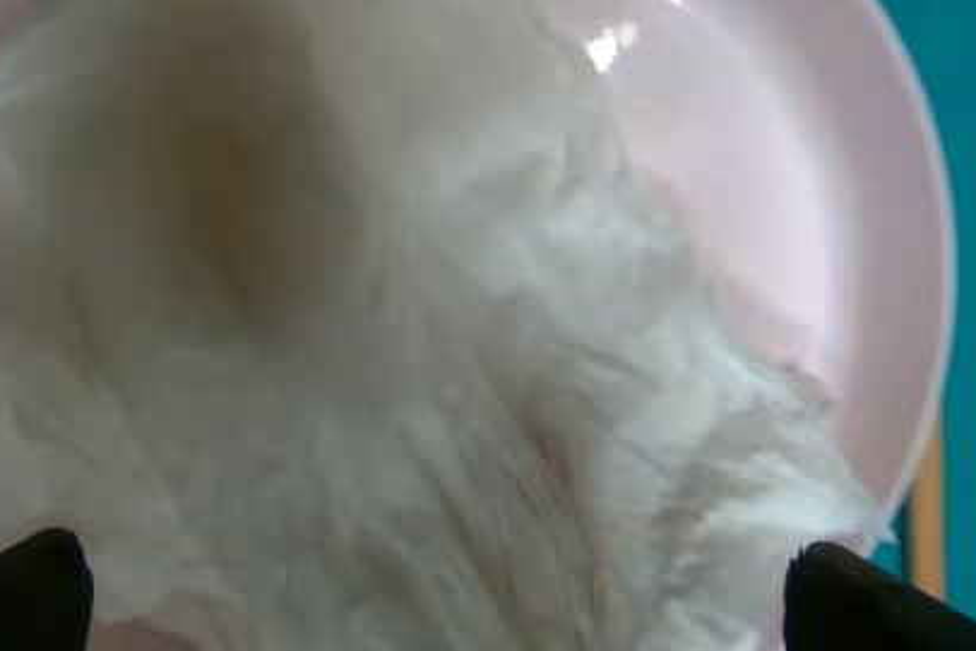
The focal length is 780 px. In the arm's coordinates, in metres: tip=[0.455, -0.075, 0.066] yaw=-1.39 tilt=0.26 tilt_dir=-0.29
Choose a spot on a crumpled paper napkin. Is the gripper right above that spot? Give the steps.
Crumpled paper napkin: pixel (347, 392)
Where the gripper would land: (406, 426)
Error right in the image ≈ -0.010 m
Error up in the image ≈ 0.006 m
Image right, in the arm's axes = (cos(yaw), sin(yaw)) = (cos(-1.39), sin(-1.39)) = (0.180, -0.984)
Image up, in the arm's axes = (-sin(yaw), cos(yaw)) = (0.984, 0.180)
Move = error right × image right + error up × image up = -0.010 × (0.180, -0.984) + 0.006 × (0.984, 0.180) = (0.004, 0.011) m
Goal = tip + move = (0.455, -0.075) + (0.004, 0.011) = (0.459, -0.064) m
Length of the move = √(0.004² + 0.011²) = 0.012 m
Lined up (within 0.02 m)? 0.012 < 0.02, so yes
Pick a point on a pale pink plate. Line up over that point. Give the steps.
Pale pink plate: pixel (801, 152)
Where the gripper would land: (406, 426)
Error right in the image ≈ 0.079 m
Error up in the image ≈ 0.050 m
Image right, in the arm's axes = (cos(yaw), sin(yaw)) = (cos(-1.39), sin(-1.39)) = (0.180, -0.984)
Image up, in the arm's axes = (-sin(yaw), cos(yaw)) = (0.984, 0.180)
Move = error right × image right + error up × image up = 0.079 × (0.180, -0.984) + 0.050 × (0.984, 0.180) = (0.063, -0.069) m
Goal = tip + move = (0.455, -0.075) + (0.063, -0.069) = (0.518, -0.144) m
Length of the move = √(0.063² + (-0.069)²) = 0.093 m
Lined up before the move (within 0.02 m)? 0.093 ≥ 0.02, so no
